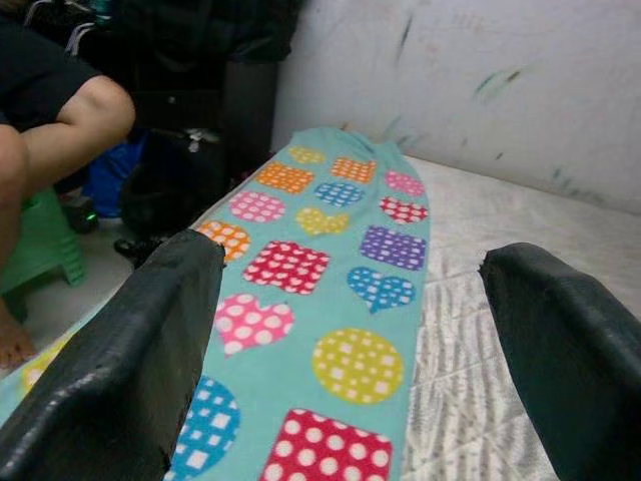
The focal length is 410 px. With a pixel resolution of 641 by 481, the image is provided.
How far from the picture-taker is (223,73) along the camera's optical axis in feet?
3.401

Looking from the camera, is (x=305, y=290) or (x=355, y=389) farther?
(x=305, y=290)

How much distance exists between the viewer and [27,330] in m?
0.970

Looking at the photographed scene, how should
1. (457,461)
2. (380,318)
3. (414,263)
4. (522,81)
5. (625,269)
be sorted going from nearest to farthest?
(457,461) < (380,318) < (414,263) < (625,269) < (522,81)

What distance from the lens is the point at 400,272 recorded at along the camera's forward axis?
2.510 feet

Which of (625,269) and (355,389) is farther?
(625,269)

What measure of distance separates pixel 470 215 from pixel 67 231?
1017mm

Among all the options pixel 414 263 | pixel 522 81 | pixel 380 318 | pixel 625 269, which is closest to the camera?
pixel 380 318

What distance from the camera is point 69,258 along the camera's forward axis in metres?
1.069

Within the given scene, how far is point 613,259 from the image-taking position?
3.122 feet

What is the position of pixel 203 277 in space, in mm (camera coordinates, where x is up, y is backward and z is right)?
(-8, -83, -24)

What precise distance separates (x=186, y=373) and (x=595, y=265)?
41.39 inches

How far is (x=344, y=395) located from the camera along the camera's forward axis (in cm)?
51.6

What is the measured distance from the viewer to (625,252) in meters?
0.994

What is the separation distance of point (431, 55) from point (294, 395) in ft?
3.531

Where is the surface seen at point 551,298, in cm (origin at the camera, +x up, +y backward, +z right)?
(-1.1, -7.4, 4.2)

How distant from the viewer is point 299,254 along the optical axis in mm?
759

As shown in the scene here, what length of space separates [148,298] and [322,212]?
0.835 m

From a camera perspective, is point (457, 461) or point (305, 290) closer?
point (457, 461)

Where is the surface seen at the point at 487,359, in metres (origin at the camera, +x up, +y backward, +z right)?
(-0.185, -0.614, 0.249)

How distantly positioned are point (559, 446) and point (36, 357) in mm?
567

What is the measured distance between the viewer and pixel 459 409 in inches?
20.85

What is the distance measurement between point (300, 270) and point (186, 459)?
358mm
